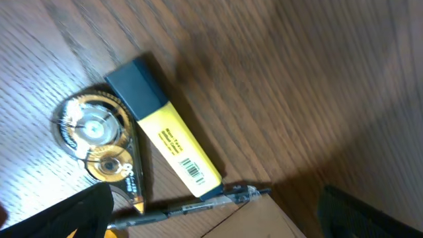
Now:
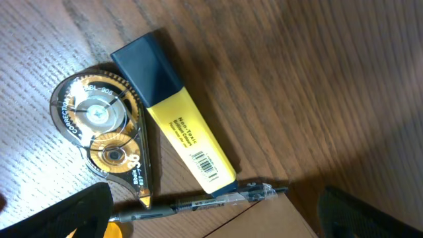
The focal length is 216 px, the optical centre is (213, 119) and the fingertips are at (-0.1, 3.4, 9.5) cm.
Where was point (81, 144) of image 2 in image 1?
[79, 156]
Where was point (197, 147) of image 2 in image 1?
[184, 155]
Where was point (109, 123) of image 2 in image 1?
[104, 137]
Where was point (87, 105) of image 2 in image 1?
[84, 121]
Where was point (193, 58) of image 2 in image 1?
[176, 76]
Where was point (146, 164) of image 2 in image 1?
[138, 172]
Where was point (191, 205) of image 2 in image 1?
[182, 209]
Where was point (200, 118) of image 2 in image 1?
[185, 128]
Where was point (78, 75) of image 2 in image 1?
[75, 95]
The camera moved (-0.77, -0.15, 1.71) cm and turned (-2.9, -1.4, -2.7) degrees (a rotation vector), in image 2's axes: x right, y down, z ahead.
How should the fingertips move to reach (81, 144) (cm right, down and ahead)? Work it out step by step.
Match in image 1: (79, 156)
Lens distortion: small
Without the rotation = (79, 156) rotated by (2.9, 1.4, 2.7) degrees = (86, 138)
Parallax in y = 138 - 144 = -6 px, too small to triangulate
Estimated depth ≈ 12.5 cm
Right of the camera = (x - centre x) · depth / focal length = (81 - 213) · 12.5 / 216 = -7.6 cm
Down from the camera = (y - centre y) · depth / focal length = (144 - 119) · 12.5 / 216 = 1.4 cm
Offset = (right, down, depth) - fingertips = (-7.6, 1.4, 12.5) - (-0.1, 3.4, 9.5) = (-7.5, -2.0, 3.0) cm
Would the fingertips close on that exact spot? no
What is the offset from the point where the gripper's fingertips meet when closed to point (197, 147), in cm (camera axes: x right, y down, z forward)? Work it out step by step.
Match in image 1: (184, 155)
Lens distortion: small
Without the rotation = (184, 155) rotated by (2.9, 1.4, 2.7) degrees = (188, 142)
Parallax in x = 188 - 197 = -9 px, too small to triangulate
Estimated depth ≈ 13.4 cm
Right of the camera = (x - centre x) · depth / focal length = (197 - 213) · 13.4 / 216 = -1.0 cm
Down from the camera = (y - centre y) · depth / focal length = (147 - 119) · 13.4 / 216 = 1.7 cm
Offset = (right, down, depth) - fingertips = (-1.0, 1.7, 13.4) - (-0.1, 3.4, 9.5) = (-0.9, -1.7, 3.9) cm
Would the fingertips close on that exact spot? no
